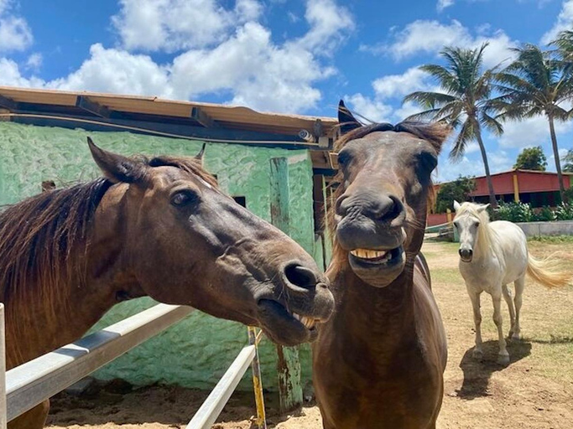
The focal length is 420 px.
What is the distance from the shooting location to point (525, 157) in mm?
36169

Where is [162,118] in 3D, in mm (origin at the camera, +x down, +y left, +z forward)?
(-1222, 1579, 5362)

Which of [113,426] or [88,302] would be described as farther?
[113,426]

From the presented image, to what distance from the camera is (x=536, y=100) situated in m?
26.3

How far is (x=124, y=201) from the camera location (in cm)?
161

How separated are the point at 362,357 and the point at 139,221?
1.39 metres

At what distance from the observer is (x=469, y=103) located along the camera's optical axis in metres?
28.0

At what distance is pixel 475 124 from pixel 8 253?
30.3 m

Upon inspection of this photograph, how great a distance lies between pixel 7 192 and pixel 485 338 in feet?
23.7

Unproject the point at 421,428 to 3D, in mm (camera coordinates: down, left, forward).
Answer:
(1174, -739, 2335)

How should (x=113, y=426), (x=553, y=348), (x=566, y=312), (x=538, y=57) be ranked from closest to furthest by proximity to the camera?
(x=113, y=426) → (x=553, y=348) → (x=566, y=312) → (x=538, y=57)

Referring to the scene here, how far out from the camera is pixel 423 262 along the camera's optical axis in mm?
4053

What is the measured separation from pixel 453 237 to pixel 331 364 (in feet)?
79.3

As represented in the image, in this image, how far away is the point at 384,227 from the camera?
1.73 m

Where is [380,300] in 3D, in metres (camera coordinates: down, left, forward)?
(0.44, -0.48, 2.17)

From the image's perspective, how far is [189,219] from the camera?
152 centimetres

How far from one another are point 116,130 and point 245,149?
165 centimetres

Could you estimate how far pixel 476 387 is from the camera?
5.07 meters

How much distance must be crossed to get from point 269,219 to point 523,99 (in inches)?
1070

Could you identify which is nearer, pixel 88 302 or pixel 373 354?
pixel 88 302

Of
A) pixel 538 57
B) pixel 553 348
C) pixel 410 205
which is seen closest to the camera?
pixel 410 205

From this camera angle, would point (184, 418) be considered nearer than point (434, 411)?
No

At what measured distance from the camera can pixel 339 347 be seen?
93.7 inches
